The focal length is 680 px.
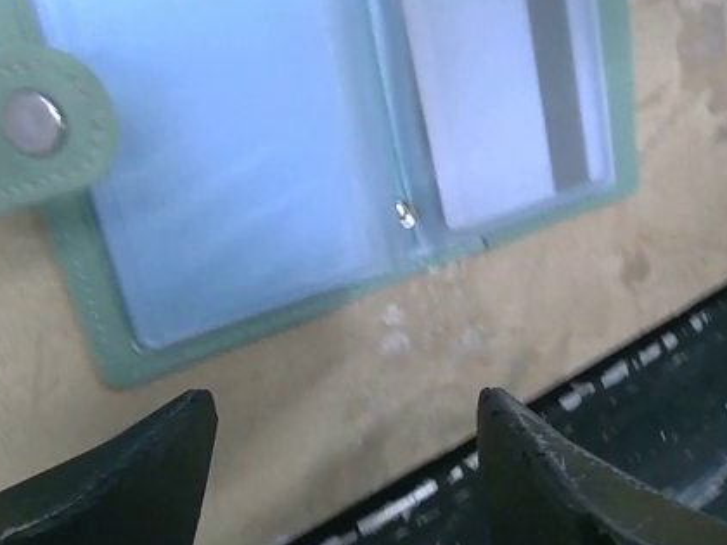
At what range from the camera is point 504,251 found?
7.55 inches

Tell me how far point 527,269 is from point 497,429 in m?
0.084

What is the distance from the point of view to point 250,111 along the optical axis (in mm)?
150

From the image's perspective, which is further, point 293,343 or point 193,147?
point 293,343

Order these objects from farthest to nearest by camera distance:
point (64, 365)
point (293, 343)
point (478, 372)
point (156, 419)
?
point (478, 372)
point (293, 343)
point (64, 365)
point (156, 419)

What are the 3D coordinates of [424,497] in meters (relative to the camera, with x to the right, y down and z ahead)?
(0.018, 0.065, 0.191)

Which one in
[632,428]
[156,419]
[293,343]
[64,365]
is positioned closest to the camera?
[156,419]

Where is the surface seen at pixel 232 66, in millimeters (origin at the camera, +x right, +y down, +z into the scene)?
(-28, -44, 147)

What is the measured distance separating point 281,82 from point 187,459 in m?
0.083

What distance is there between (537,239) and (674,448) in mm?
105

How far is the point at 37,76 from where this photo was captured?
4.28 inches

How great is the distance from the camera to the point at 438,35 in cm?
16.9

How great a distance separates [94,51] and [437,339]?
109 mm

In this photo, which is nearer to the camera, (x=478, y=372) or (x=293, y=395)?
(x=293, y=395)

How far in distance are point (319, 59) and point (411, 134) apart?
0.098ft

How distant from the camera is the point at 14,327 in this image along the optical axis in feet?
0.449

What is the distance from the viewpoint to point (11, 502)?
0.271ft

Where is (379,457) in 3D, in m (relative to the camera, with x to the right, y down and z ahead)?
(0.005, 0.051, 0.184)

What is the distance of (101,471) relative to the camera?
9.4 cm

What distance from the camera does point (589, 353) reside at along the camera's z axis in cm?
21.5

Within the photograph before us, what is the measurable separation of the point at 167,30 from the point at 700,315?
19.7 cm

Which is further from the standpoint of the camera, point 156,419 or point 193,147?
point 193,147

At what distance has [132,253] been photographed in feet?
0.472
